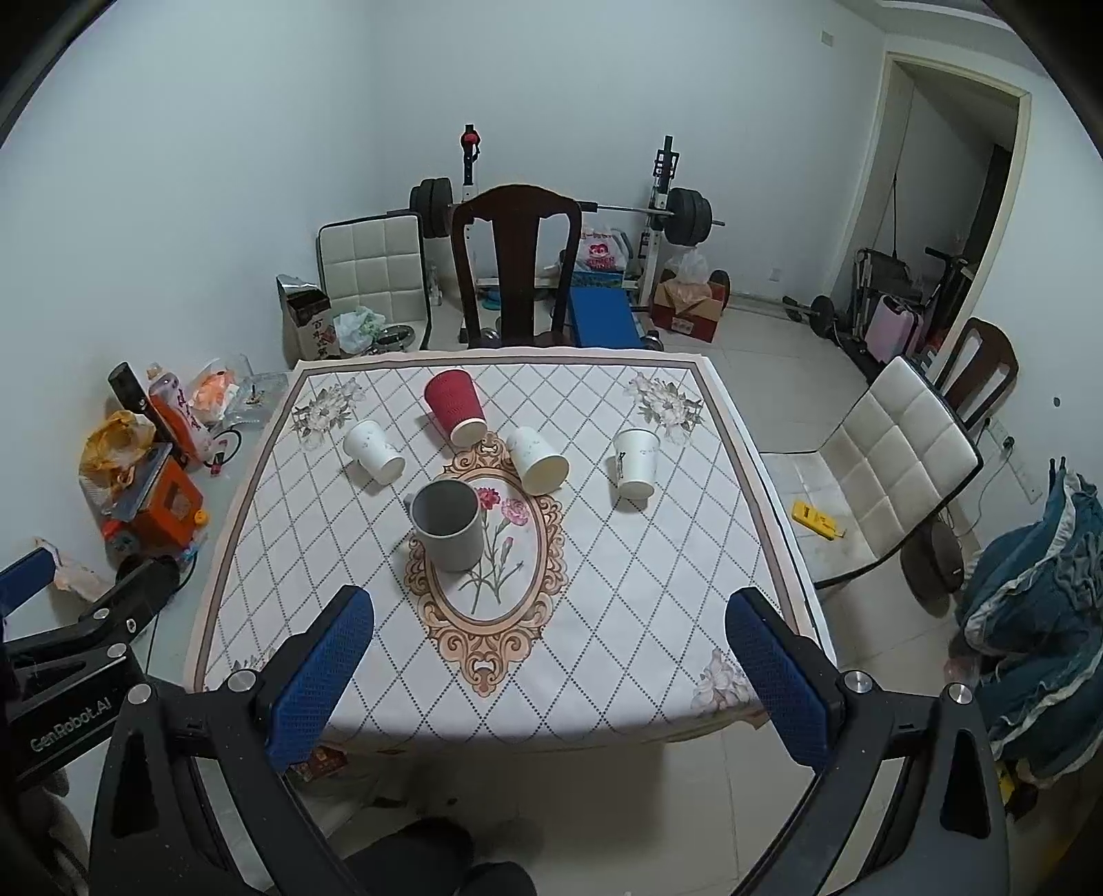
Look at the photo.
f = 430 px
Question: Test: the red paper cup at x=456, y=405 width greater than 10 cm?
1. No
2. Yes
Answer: 1

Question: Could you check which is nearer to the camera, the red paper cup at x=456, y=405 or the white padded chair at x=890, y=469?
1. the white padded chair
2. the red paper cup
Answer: 2

